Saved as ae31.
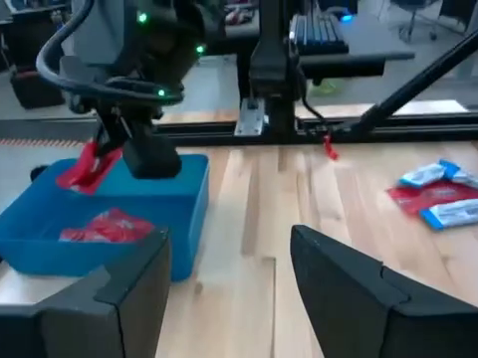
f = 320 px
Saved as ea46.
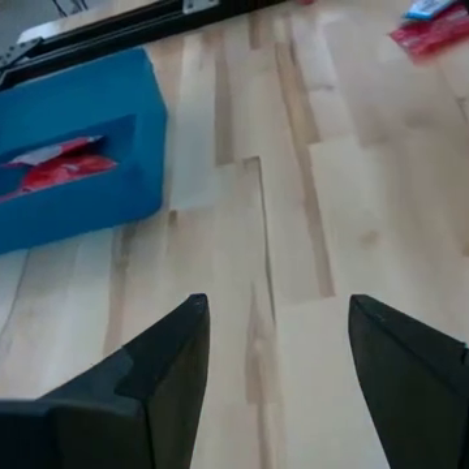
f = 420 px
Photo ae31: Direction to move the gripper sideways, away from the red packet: left.
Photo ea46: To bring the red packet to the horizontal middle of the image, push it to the left.
